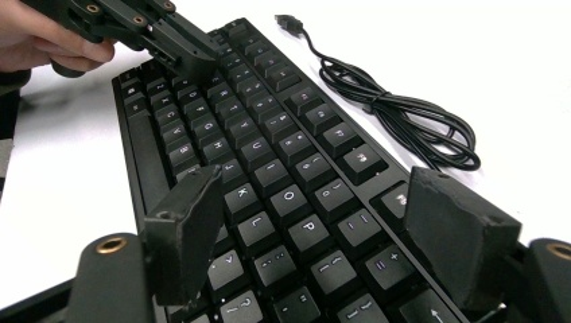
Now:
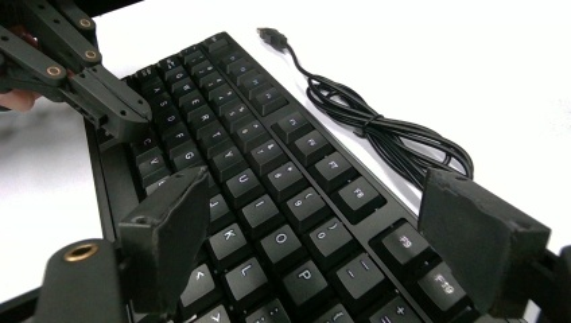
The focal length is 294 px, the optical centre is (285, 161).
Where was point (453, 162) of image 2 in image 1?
[456, 135]
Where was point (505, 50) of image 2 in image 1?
[519, 33]
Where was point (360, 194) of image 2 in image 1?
[363, 158]
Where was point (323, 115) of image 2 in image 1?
[334, 92]
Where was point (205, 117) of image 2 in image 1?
[224, 93]
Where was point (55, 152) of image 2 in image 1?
[89, 126]
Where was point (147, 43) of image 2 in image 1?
hidden
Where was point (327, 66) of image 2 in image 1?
[341, 49]
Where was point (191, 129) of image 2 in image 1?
[211, 104]
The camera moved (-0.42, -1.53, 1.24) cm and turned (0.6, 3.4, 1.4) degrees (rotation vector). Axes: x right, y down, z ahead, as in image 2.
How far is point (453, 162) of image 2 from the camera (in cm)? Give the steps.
In image 1: (456, 135)
Lens distortion: small
Corrected for the turn = (456, 135) rotated by (-0.6, -3.4, -1.4) degrees = (433, 135)
Shift in y = 135 - 162 = -27 px
Pixels from centre = 135 - 161 = -26 px
Depth = (focal length * move down - pixels from centre * move ahead) / shift = (294 * (-1.53) - (-26) * 1.24) / (-27) = (-449.82 - (-32.24)) / (-27) = -417.58 / (-27) = 15.5 cm
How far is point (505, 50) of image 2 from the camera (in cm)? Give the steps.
In image 1: (519, 33)
Lens distortion: small
Corrected for the turn = (519, 33) rotated by (-0.6, -3.4, -1.4) degrees = (488, 37)
Shift in x = 488 - 505 = -17 px
Pixels from centre = 488 - 285 = 203 px
Depth = (focal length * move right - pixels from centre * move ahead) / shift = (294 * (-0.42) - 203 * 1.24) / (-17) = (-123.48 - 251.72) / (-17) = -375.2 / (-17) = 22.1 cm
